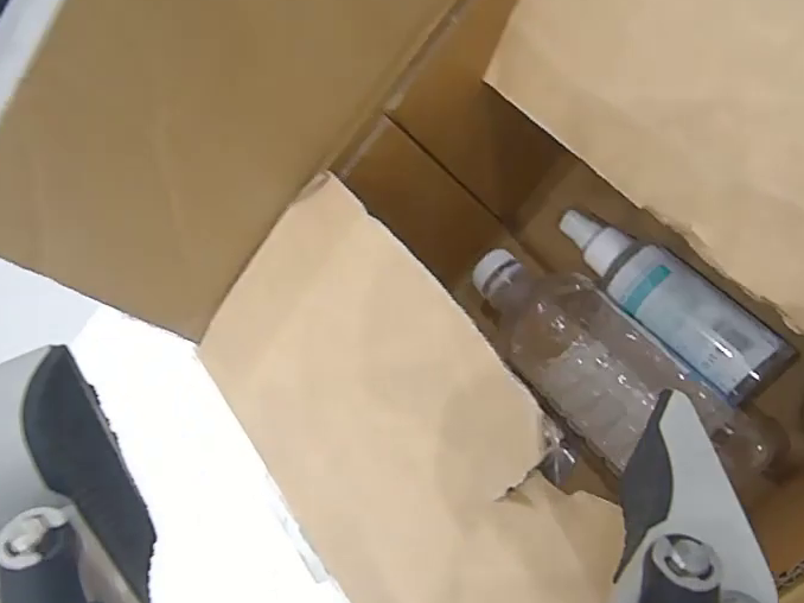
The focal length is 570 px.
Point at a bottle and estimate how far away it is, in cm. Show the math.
Location: (688, 311)
Endpoints: (563, 217), (767, 380)
Size in the image = sqrt((767 - 563)^2 + (380 - 217)^2) = 261 px
True size ≈ 14.8 cm
Distance from the camera = focal length * true size / size in the image = 570 * 14.8 / 261 = 32.3 cm
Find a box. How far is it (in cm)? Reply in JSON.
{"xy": [287, 16], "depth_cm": 24.5}
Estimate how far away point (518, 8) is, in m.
0.281
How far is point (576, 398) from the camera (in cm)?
33.9
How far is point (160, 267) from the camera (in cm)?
30.3
